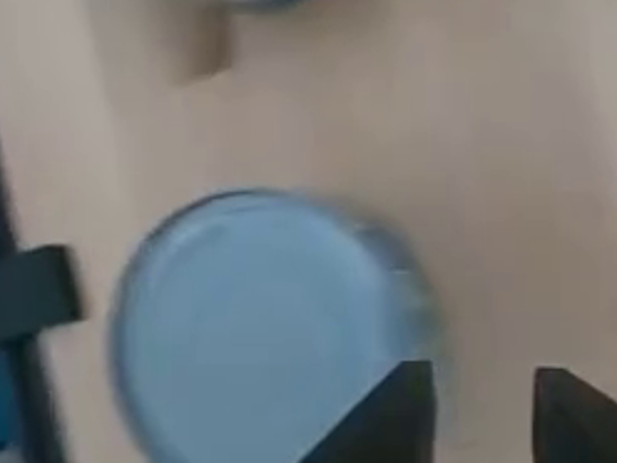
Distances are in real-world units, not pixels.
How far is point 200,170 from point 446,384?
0.313 feet

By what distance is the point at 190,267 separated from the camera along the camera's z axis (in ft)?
0.66

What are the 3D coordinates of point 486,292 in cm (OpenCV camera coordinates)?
(4.7, 1.6, 20.9)

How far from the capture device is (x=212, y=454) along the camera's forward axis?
0.19 meters

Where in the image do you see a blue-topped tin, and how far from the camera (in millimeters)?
(267, 342), 190 millimeters

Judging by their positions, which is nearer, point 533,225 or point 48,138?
point 533,225

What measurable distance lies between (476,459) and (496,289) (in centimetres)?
4.6

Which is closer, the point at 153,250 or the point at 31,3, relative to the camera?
the point at 153,250

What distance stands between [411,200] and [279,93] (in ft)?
0.17

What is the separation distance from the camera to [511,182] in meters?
0.21

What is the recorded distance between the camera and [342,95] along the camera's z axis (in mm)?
226

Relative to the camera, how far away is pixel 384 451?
0.08m

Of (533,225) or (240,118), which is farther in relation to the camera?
(240,118)

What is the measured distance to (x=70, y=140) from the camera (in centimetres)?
26.4

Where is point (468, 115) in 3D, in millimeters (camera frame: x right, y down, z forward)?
(43, -31, 211)

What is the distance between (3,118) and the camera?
27.5cm

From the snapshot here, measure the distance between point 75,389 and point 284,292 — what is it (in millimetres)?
104

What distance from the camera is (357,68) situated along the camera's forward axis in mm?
224
